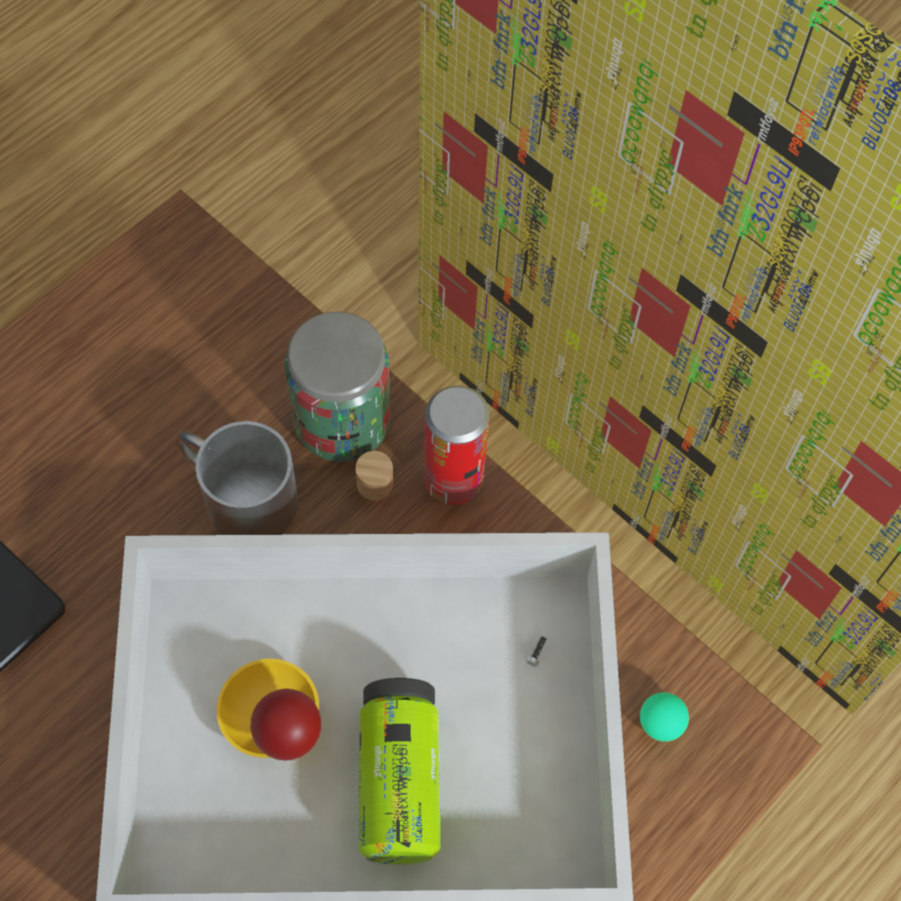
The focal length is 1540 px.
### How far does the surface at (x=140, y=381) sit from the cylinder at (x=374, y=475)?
Roughly 0.25 m.

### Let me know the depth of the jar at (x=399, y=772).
Roughly 1.20 m.

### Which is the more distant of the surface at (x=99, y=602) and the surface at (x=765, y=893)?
The surface at (x=765, y=893).

